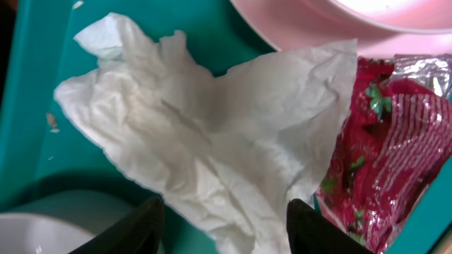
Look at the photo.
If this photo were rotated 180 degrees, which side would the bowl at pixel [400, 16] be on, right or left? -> left
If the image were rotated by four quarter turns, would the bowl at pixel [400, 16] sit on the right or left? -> right
